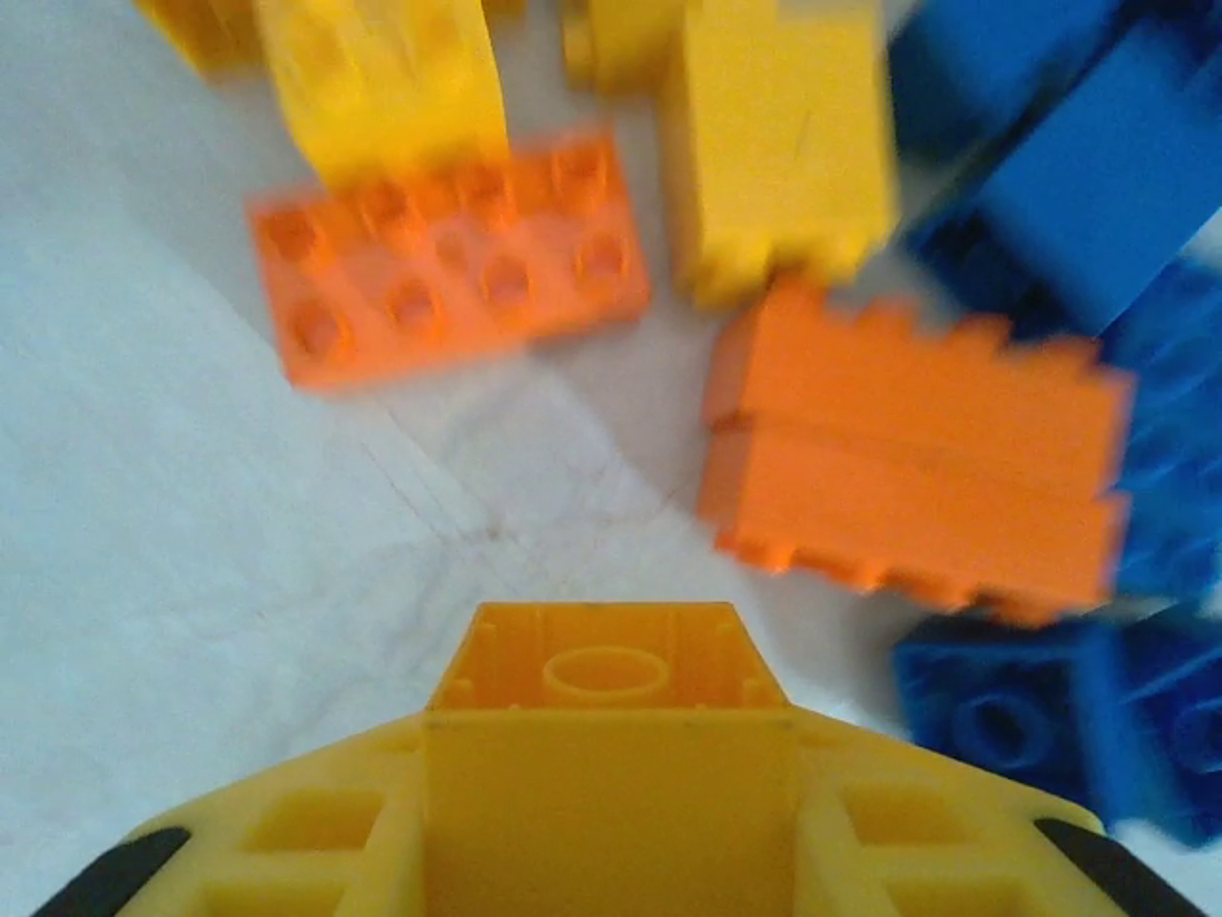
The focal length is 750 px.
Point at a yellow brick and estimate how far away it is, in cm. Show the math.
Location: (388, 85)
Opposite edges: (279, 95), (494, 58)
Span in pixels = √((494 − 279)² + (95 − 58)²) = 218 px
True span ≈ 3.1 cm
Distance = focal length × true span ÷ span in pixels = 750 × 3.1 ÷ 218 = 10.7 cm
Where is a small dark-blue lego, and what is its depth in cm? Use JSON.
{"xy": [1024, 705], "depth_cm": 12.8}
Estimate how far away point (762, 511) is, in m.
0.119
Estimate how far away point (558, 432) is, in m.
0.147
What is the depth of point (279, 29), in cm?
10.6
